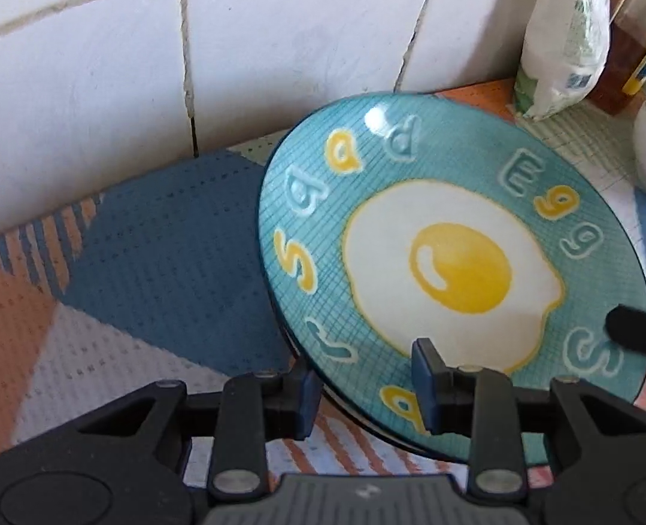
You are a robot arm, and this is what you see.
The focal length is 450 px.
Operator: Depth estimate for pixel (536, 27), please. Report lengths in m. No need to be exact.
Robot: Somewhere near 0.28 m.
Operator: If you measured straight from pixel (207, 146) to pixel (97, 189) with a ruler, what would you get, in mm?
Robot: It comes to 71 mm.
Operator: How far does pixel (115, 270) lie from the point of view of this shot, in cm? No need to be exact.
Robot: About 21 cm from the camera.
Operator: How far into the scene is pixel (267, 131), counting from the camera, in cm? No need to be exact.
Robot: Depth: 27 cm.
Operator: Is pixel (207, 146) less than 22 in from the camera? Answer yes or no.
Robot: yes
